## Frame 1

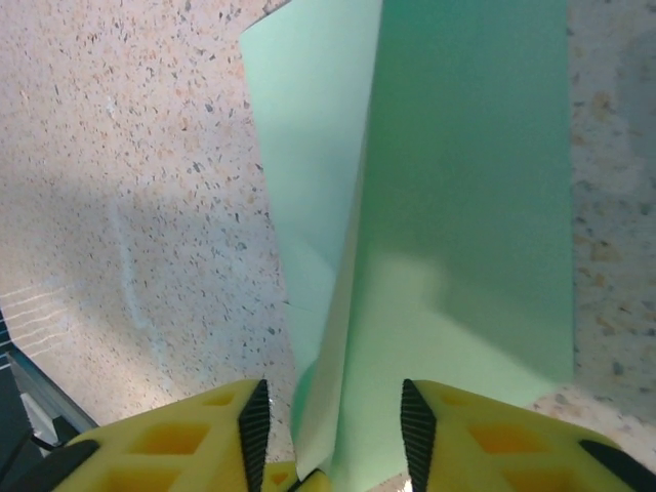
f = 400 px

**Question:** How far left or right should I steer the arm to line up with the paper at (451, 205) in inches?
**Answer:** 1.1 inches to the right

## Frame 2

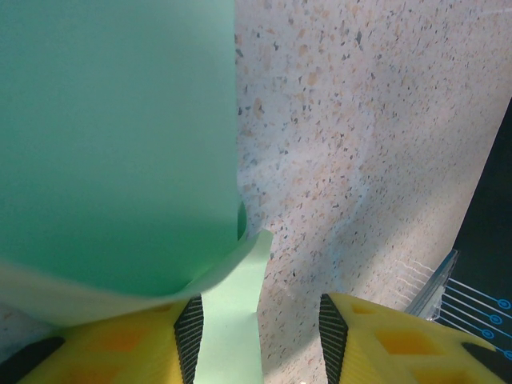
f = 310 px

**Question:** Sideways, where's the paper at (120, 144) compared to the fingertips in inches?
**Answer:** 1.1 inches to the left

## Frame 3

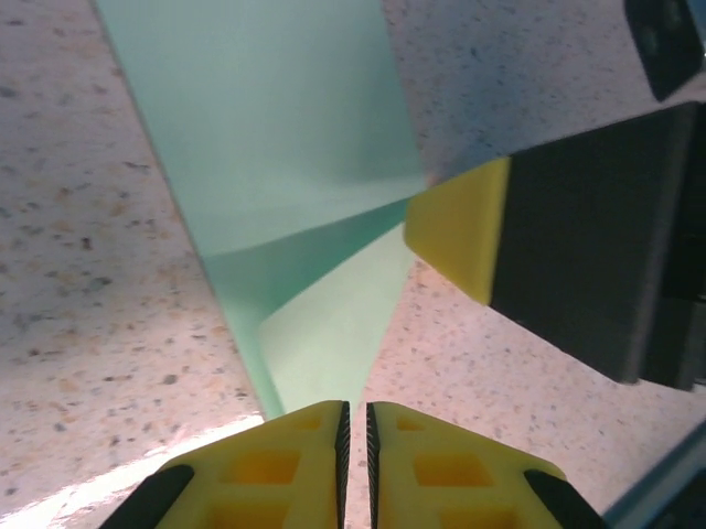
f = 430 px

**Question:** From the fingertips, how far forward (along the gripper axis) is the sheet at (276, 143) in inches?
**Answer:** approx. 3.2 inches

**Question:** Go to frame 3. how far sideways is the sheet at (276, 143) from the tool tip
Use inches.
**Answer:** 1.1 inches to the left

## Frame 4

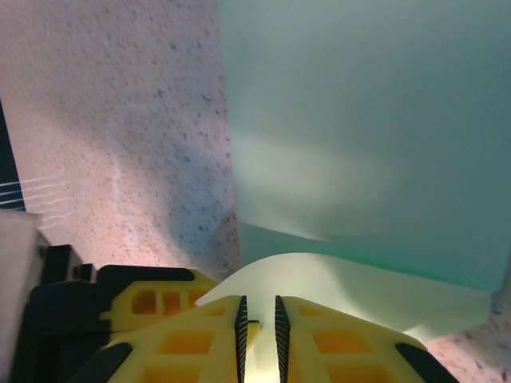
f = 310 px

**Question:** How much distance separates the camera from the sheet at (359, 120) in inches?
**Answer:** approx. 3.6 inches

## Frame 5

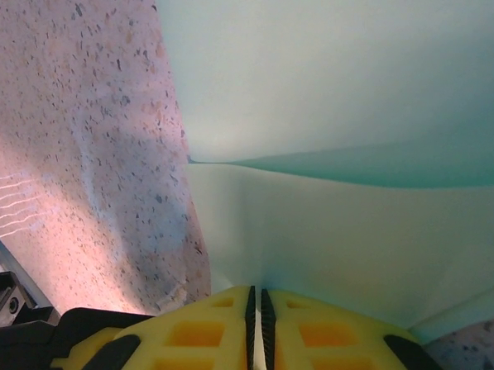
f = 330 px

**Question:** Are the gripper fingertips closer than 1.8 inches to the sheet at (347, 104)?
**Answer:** no

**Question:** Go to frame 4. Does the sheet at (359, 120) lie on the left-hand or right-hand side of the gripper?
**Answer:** right

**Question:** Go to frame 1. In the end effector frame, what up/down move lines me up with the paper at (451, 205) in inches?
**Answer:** 1.5 inches up

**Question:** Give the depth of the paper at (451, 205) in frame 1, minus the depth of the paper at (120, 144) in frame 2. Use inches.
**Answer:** 1.6 inches

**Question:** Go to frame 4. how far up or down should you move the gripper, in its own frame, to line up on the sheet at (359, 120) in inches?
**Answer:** 2.0 inches up

